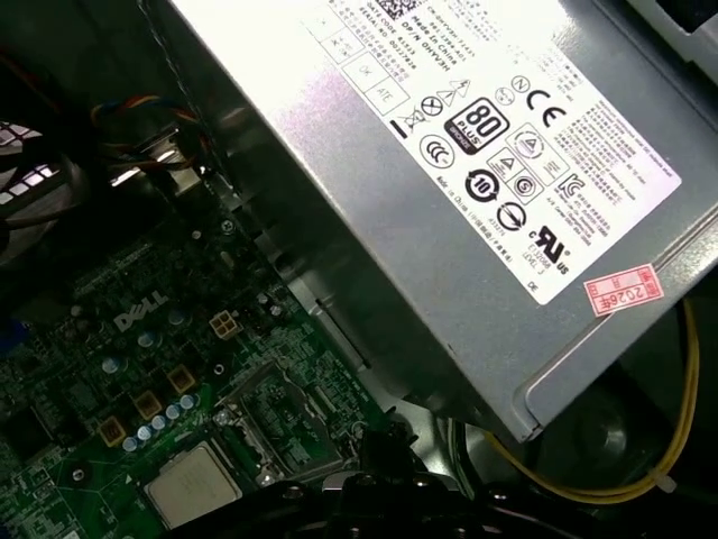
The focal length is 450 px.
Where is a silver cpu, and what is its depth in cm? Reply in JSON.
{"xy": [193, 484], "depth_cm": 19.5}
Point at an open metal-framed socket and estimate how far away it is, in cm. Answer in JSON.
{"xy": [286, 421], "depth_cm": 20.9}
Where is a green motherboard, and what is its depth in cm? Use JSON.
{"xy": [102, 393], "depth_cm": 20.5}
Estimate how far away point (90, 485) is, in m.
0.196
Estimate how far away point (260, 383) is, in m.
0.212
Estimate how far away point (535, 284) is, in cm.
8.4
